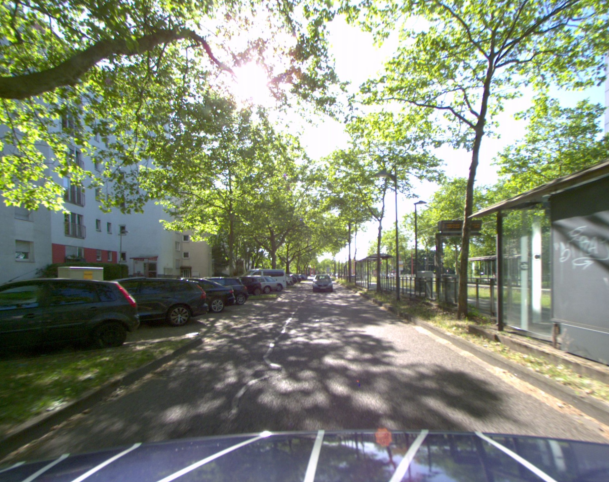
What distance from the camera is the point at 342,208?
24.2m

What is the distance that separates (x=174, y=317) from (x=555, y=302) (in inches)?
364

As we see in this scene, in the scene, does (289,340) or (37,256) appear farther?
(37,256)

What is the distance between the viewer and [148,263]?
3041 centimetres

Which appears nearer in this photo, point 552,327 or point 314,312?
point 552,327

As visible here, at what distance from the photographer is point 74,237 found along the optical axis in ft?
87.3

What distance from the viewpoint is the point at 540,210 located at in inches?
220

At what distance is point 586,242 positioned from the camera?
3.71 meters

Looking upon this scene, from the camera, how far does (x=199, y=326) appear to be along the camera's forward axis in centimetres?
992

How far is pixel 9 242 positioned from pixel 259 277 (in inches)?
615

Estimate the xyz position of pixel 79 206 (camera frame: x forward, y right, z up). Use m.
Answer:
(27.47, -18.83, 2.71)

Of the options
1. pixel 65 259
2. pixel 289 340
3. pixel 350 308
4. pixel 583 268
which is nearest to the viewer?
pixel 583 268

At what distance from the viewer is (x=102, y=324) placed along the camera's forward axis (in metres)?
6.23

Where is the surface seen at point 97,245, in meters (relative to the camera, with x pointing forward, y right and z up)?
(29.16, -18.82, -0.59)

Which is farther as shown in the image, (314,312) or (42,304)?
(314,312)

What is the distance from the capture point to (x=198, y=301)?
965 centimetres

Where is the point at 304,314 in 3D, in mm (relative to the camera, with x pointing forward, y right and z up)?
(12552, -5, -3100)

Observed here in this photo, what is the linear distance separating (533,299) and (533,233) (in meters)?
1.27

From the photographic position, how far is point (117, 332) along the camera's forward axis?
21.2 feet

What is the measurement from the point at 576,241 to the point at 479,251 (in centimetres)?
7138

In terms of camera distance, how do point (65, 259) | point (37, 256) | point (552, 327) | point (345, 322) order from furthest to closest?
point (65, 259)
point (37, 256)
point (345, 322)
point (552, 327)

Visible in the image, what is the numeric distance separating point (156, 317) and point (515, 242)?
1902 inches

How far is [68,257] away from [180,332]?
72.5 ft
